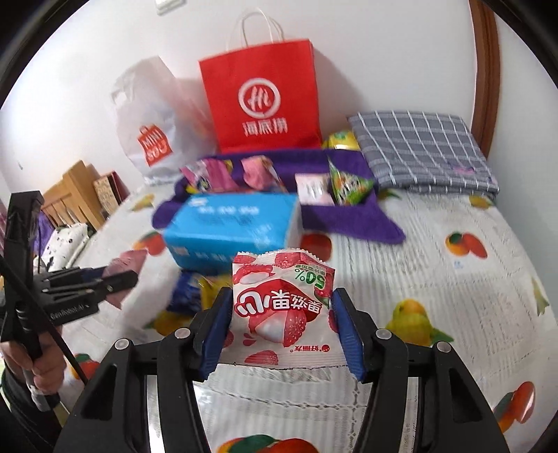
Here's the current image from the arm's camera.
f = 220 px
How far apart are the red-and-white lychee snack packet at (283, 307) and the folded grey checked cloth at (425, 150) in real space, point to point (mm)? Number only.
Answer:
456
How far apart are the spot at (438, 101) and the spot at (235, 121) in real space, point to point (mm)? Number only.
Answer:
513
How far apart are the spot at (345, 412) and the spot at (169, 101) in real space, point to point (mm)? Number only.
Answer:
566
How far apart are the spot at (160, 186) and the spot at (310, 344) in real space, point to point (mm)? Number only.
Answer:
532
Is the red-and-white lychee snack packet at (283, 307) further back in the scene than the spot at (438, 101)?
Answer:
no
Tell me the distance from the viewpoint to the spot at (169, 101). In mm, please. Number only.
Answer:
345
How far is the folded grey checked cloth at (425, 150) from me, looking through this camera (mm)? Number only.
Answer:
359
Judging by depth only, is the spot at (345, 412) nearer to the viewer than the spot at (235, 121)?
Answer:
yes
